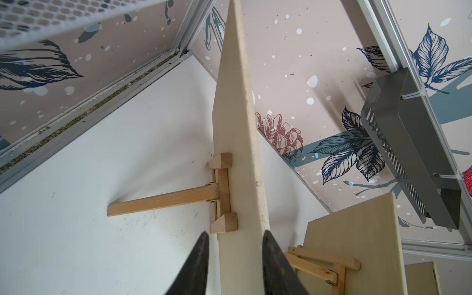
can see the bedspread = No.
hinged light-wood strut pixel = (x=163, y=201)
